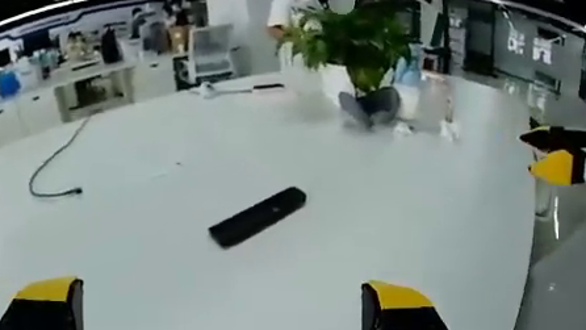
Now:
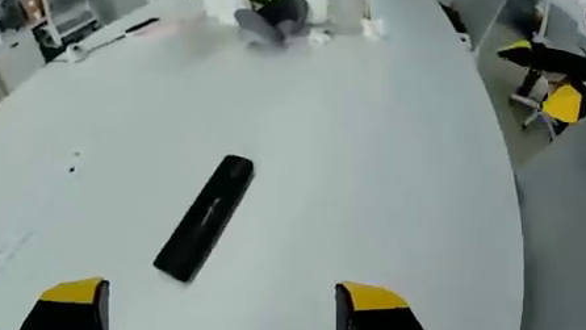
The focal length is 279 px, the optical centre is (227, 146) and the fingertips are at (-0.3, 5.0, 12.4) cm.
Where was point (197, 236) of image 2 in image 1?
[251, 223]
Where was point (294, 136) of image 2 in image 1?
[348, 191]
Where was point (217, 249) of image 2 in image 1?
[259, 236]
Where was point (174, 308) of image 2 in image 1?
[212, 263]
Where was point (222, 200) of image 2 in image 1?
[278, 210]
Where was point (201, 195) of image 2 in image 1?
[264, 201]
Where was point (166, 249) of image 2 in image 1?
[223, 223]
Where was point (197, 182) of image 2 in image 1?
[265, 196]
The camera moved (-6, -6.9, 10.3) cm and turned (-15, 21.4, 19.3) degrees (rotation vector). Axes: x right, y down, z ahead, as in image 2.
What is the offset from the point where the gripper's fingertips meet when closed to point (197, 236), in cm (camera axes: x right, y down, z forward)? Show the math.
In image 1: (251, 223)
Lens distortion: small
With the camera's turn undone = (251, 223) rotated by (15, -21.4, -19.3) degrees = (159, 155)
Parallax in y = 155 - 236 = -81 px
Pixels from centre = 155 - 146 = 9 px
Depth = (focal length * move down - pixels from centre * move ahead) / parallax = (279 * (-6.9) - 9 * 10.3) / (-81) = (-1925.1 - 92.7) / (-81) = -2017.8 / (-81) = 24.9 cm
Right of the camera ~ -2.8 cm
Down from the camera ~ 8.4 cm
From the fingertips = (right, down, depth) - fingertips = (-2.8, 8.4, 24.9) - (-0.3, 5.0, 12.4) = (-2.5, 3.4, 12.5) cm
Between the fingers? no
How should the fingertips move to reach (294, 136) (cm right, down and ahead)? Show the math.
In image 1: (348, 191)
Lens distortion: too large to triangulate
Estimated depth ~ 34.1 cm
Right of the camera ~ 8.5 cm
Down from the camera ~ -1.2 cm
From the fingertips = (right, down, depth) - fingertips = (8.5, -1.2, 34.1) - (-0.3, 5.0, 12.4) = (8.8, -6.2, 21.7) cm
Between the fingers? no
